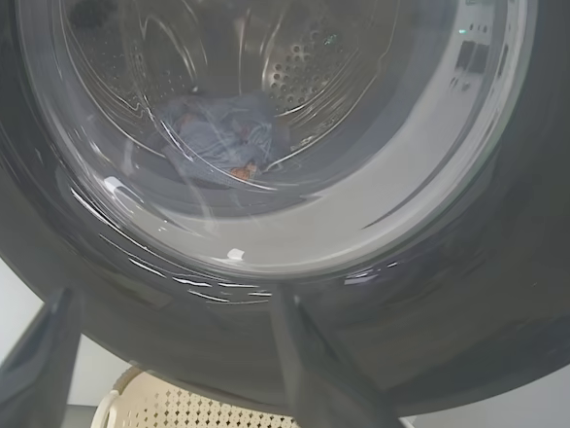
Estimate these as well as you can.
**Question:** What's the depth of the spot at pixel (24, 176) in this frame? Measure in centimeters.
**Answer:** The spot at pixel (24, 176) sits about 35.0 centimeters away.

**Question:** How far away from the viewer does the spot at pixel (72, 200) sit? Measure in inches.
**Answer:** Around 14.4 inches.

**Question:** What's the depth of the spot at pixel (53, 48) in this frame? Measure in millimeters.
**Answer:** Looks like 337 millimeters.

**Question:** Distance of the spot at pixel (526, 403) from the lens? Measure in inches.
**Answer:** It's about 29.9 inches away.

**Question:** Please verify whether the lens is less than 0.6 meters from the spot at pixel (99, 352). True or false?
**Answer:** true

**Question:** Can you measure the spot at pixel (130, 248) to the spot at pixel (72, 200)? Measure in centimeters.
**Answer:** Best guess: 6.2 centimeters.

